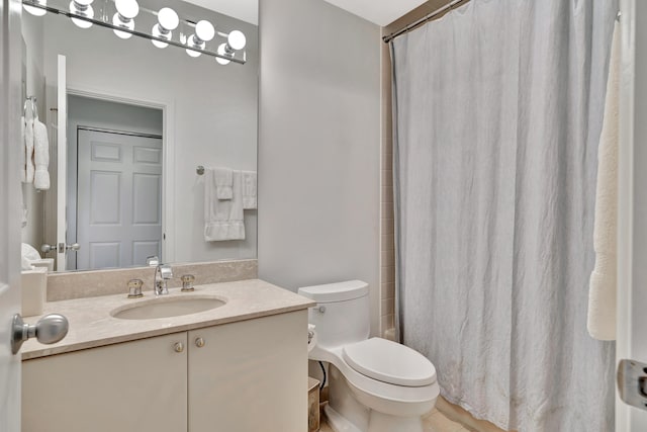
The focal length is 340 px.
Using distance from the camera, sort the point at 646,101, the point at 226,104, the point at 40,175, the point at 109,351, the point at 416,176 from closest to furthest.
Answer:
the point at 646,101 → the point at 109,351 → the point at 40,175 → the point at 226,104 → the point at 416,176

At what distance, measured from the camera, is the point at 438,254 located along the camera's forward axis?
189 centimetres

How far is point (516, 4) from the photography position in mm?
1531

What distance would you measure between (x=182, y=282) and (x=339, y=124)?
123cm

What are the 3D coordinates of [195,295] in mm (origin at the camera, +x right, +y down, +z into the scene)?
(-532, 332, 1428)

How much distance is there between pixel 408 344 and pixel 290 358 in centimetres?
102

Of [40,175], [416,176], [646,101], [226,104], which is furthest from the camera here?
[416,176]

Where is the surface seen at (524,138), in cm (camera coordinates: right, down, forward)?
(88, -34, 150)

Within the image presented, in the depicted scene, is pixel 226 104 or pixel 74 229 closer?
pixel 74 229

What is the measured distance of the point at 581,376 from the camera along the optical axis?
131 cm

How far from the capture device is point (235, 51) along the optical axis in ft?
5.63

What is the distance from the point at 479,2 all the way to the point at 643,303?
5.76 ft

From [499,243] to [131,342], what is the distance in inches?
59.9

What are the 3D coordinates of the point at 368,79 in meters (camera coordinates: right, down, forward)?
(0.29, -0.87, 2.18)

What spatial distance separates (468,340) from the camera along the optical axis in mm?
1729

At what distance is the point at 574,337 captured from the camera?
133cm

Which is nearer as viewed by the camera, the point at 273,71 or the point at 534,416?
the point at 534,416

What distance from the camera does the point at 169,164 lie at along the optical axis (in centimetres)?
155

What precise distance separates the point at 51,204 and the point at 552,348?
2.05 m

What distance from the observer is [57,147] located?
1.32m

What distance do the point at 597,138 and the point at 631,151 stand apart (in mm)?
1057

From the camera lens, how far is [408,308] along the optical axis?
6.79 feet
